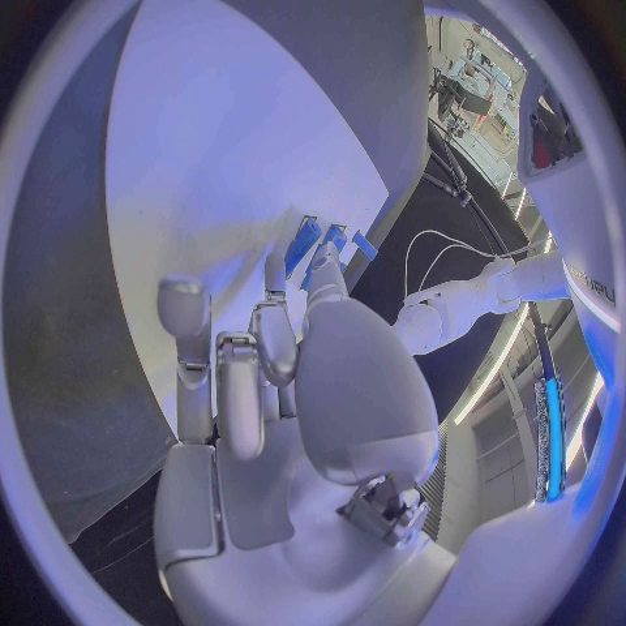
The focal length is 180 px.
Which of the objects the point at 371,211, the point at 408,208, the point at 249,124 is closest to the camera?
the point at 249,124

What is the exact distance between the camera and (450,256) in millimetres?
586

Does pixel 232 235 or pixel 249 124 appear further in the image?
pixel 232 235

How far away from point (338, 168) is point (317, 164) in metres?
0.033

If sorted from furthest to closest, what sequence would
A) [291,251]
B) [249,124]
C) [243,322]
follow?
[243,322] > [291,251] > [249,124]

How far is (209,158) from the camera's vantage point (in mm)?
58

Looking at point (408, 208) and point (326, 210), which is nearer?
point (326, 210)

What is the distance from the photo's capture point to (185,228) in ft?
0.226

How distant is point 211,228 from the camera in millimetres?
81

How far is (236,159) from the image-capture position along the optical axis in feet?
0.224

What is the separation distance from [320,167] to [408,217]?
2.373 ft

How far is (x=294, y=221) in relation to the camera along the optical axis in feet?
0.440

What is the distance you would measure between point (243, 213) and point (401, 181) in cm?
40.7

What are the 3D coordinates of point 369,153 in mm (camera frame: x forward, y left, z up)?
(159, -70, 143)

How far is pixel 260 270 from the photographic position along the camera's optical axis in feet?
0.462

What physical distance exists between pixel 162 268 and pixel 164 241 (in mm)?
12

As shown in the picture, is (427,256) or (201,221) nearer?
(201,221)

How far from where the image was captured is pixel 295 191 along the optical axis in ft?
0.374

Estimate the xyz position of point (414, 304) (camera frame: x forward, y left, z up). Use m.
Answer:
(0.360, -0.246, 0.015)

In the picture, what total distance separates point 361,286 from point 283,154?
0.802 metres

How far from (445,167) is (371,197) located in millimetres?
658

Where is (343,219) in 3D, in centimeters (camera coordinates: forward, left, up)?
(20.9, -4.6, 9.5)

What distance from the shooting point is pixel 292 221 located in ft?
0.436
